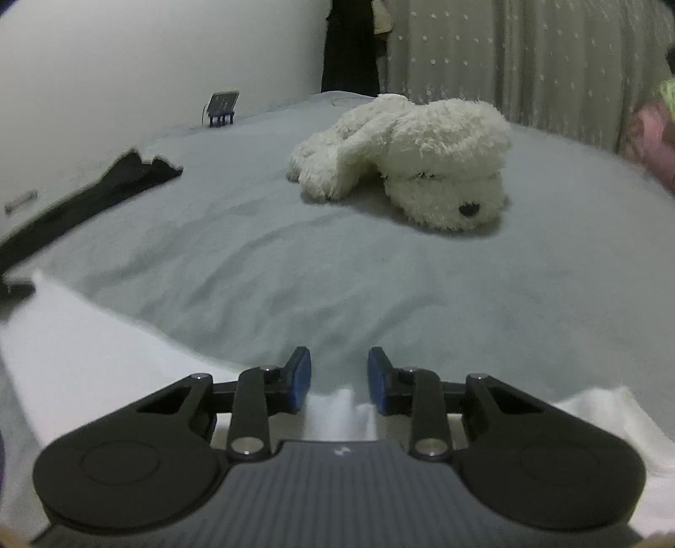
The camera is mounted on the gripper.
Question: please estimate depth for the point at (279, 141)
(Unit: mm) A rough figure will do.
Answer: 571 mm

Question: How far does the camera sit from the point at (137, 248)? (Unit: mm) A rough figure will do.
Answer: 255 mm

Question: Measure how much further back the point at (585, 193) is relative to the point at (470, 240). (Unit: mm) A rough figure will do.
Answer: 112 mm

